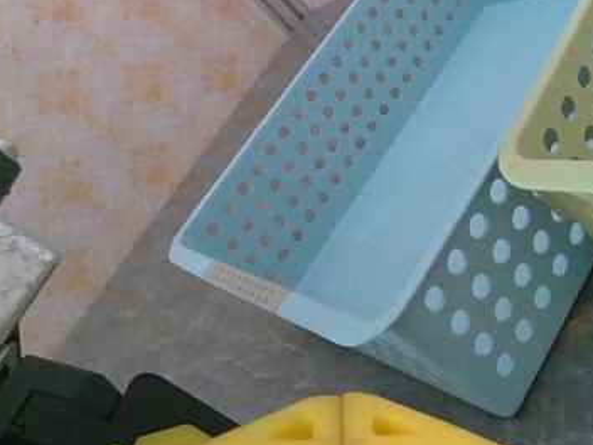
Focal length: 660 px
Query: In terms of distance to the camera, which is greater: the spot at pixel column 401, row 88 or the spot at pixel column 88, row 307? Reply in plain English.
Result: Between the spot at pixel column 401, row 88 and the spot at pixel column 88, row 307, the one lying at greater depth is the spot at pixel column 88, row 307.
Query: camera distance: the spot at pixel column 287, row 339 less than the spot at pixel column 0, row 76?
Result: yes
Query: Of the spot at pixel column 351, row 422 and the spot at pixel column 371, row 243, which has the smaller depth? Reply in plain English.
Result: In the depth comparison of the spot at pixel column 351, row 422 and the spot at pixel column 371, row 243, the closer one is the spot at pixel column 351, row 422.
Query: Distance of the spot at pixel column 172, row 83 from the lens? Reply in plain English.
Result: Along the camera's viewing axis, the spot at pixel column 172, row 83 is 75.6cm out.
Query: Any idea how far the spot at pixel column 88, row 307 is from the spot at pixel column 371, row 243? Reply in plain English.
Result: In the real scene, the spot at pixel column 88, row 307 and the spot at pixel column 371, row 243 are separated by 43.8cm, point to point.
